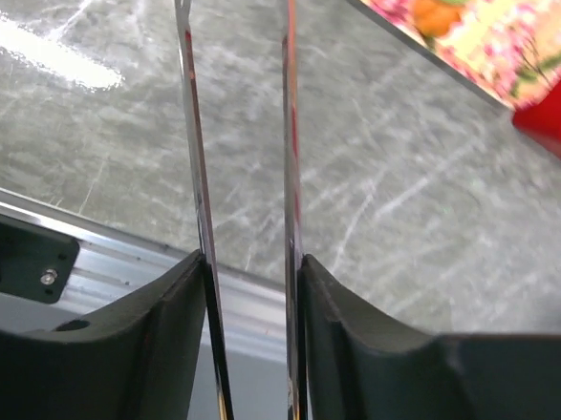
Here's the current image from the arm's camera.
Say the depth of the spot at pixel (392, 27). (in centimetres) around 28.3 cm
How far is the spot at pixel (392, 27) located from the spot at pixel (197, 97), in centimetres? around 15.5 cm
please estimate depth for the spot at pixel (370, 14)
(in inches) around 10.9 in
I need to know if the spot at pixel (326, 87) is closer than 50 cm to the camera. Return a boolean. true
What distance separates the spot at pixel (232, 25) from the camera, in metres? around 0.260 m
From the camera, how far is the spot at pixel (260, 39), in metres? around 0.268 m
